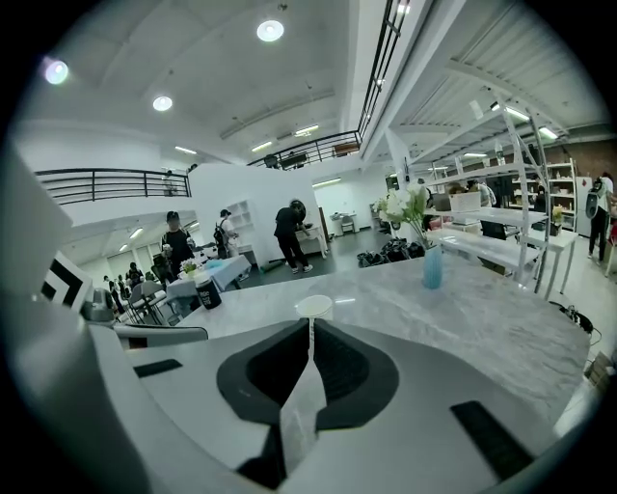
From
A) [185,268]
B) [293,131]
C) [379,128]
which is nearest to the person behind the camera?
[185,268]

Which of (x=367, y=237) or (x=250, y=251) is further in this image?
(x=367, y=237)

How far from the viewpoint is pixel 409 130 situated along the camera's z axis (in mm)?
2177

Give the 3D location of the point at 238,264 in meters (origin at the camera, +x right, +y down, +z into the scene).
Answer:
(-0.854, 0.172, 1.597)

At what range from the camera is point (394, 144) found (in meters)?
2.135

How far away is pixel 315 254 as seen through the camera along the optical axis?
3777mm

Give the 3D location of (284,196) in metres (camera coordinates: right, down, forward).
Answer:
(-0.688, -1.385, 3.590)

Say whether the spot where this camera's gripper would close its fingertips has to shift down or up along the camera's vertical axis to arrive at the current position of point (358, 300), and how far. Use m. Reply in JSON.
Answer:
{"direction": "down", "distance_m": 0.096}

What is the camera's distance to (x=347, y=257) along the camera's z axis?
3.141 meters

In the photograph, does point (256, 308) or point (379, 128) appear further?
point (379, 128)

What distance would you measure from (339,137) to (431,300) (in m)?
6.156

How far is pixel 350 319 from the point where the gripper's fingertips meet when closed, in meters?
0.280

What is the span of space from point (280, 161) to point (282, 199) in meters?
2.339

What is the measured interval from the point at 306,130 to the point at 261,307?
6.697m

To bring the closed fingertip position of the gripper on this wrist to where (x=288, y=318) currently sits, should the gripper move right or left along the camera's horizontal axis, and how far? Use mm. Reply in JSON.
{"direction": "left", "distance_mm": 60}

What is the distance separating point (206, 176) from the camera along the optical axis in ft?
11.808

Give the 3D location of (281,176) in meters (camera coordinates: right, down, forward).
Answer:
(-0.800, -1.938, 3.530)

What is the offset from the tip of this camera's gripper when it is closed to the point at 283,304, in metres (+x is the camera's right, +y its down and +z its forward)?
(-0.089, 0.136, 0.379)

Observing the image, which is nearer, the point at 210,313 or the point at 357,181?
the point at 210,313

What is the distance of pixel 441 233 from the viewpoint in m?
2.075

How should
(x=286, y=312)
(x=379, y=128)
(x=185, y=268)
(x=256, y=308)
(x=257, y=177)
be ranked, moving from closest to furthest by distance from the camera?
(x=286, y=312) < (x=256, y=308) < (x=185, y=268) < (x=379, y=128) < (x=257, y=177)

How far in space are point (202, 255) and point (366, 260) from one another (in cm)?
385.4

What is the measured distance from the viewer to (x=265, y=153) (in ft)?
17.338

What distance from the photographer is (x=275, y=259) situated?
387.7 cm

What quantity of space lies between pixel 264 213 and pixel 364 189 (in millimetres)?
3816

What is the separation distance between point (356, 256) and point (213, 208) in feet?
13.543

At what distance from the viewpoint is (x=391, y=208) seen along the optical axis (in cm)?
36.0
